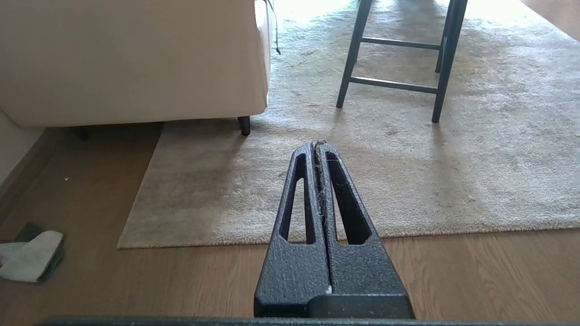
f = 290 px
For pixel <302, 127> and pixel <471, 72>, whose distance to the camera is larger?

Pixel <471, 72>.

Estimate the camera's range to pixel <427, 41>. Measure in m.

Around 1.52 metres.

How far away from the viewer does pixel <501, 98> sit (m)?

Around 1.20 metres.

